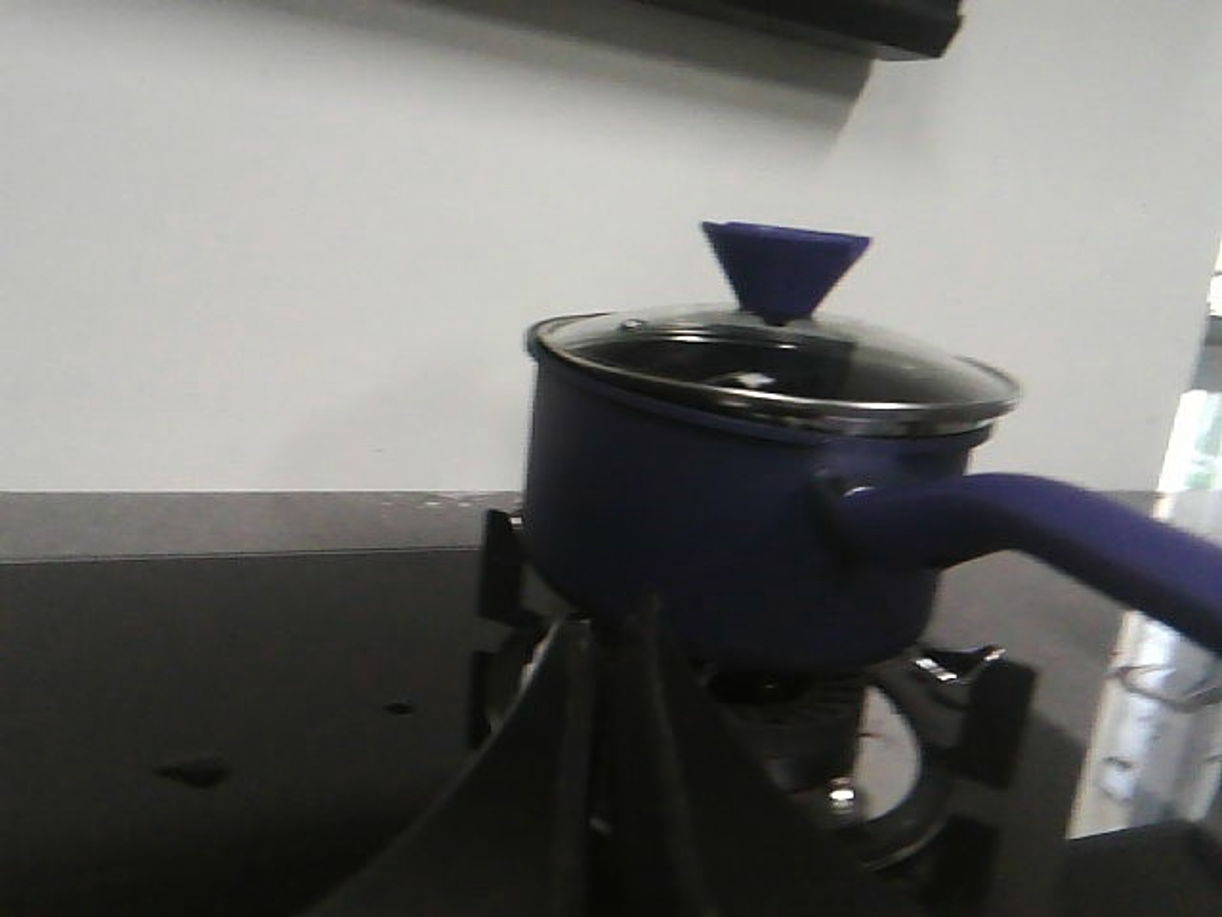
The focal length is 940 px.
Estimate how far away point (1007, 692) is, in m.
0.354
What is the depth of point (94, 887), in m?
0.260
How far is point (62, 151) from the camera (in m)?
0.452
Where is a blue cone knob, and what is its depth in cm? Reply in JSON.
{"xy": [783, 268], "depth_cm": 32.7}
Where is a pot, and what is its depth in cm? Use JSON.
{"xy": [726, 516], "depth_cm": 28.6}
